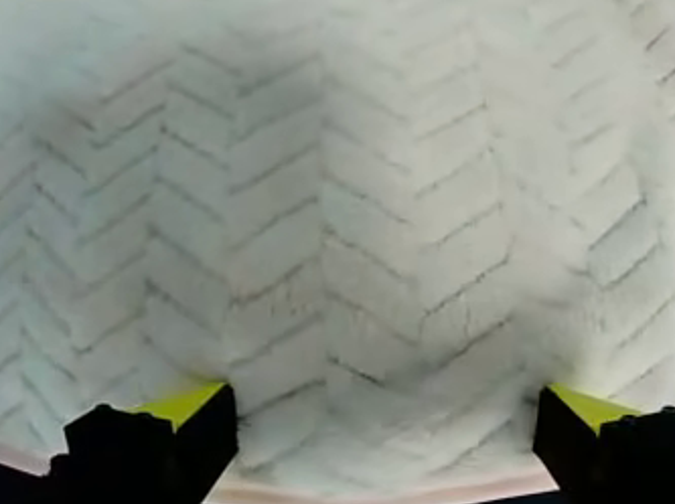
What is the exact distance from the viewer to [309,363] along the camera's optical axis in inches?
4.32

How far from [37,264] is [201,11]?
0.11 meters

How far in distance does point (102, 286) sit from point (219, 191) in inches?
1.86

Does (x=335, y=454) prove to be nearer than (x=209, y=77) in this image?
Yes

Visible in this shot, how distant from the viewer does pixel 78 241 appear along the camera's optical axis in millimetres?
120

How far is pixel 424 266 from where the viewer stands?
0.11 m

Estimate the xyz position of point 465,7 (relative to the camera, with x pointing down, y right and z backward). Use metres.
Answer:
(-0.089, 0.044, -0.131)

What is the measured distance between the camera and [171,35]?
0.14 meters

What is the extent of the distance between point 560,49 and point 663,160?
0.05 m

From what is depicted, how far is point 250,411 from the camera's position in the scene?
0.352 feet

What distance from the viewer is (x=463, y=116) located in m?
0.12

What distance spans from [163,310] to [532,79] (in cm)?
13.5

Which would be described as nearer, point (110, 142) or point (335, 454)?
point (335, 454)

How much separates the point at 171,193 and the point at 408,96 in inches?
3.07

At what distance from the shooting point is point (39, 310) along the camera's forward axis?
11.7 centimetres

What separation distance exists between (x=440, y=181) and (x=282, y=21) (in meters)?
0.08

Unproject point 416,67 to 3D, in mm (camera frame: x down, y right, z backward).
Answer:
(-59, 24, -126)

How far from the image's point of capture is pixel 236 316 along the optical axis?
113 mm

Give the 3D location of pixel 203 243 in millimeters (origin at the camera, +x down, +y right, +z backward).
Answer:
(-2, -38, -117)

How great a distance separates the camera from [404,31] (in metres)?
0.13
